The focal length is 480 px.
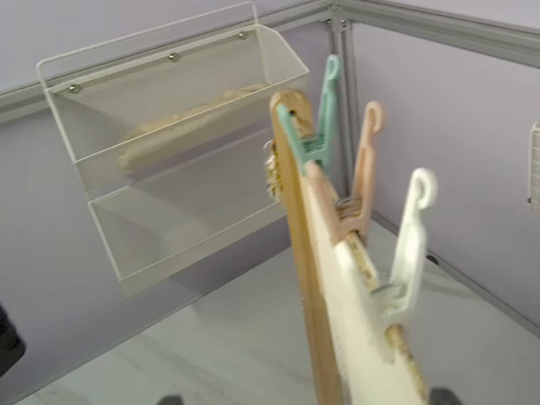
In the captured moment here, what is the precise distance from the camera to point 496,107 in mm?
616

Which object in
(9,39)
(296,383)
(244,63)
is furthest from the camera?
(244,63)

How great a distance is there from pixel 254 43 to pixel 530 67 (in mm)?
402

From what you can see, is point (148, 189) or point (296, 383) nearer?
point (296, 383)

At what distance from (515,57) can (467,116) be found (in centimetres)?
13.0

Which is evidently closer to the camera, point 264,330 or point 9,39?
point 9,39

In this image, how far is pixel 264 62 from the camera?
2.485ft

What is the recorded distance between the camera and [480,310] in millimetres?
741

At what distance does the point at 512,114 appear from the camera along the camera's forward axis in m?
0.597

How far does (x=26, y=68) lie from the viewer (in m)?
0.639

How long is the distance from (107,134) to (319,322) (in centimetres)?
41.2

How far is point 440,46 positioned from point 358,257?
528 mm

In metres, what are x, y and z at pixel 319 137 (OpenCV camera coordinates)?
(0.031, -0.039, 0.294)

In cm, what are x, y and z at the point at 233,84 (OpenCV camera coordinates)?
(-5.6, -17.7, 75.6)

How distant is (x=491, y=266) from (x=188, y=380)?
1.600 feet

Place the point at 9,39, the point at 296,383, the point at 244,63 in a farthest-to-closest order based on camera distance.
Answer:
the point at 244,63 → the point at 296,383 → the point at 9,39

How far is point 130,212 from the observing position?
2.504 feet

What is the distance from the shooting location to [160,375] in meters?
0.761

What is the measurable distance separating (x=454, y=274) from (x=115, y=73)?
616mm

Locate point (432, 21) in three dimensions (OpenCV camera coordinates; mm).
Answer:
(223, -231, 626)

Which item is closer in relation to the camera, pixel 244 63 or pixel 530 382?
pixel 530 382

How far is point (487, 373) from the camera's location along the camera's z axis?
0.659 m

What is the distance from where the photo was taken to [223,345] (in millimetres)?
784
